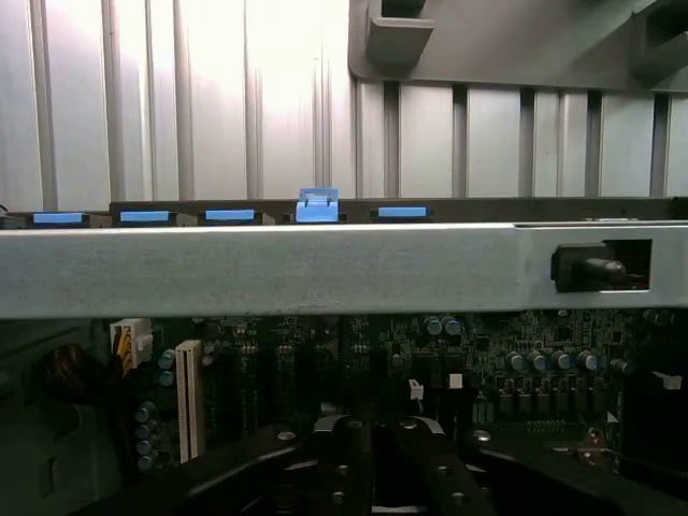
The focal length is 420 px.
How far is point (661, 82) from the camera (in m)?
0.240
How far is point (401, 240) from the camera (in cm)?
7.9
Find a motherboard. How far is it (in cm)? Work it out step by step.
Pixel: (539, 373)
Endpoints: (137, 397), (630, 367)
Apparent size = √((630 - 137)² + (397 - 367)²) = 494 px
Physical size ≈ 27.1 cm
Distance from the camera = focal length · physical size / apparent size = 420 · 27.1 / 494 = 23.0 cm
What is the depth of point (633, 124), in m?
0.245
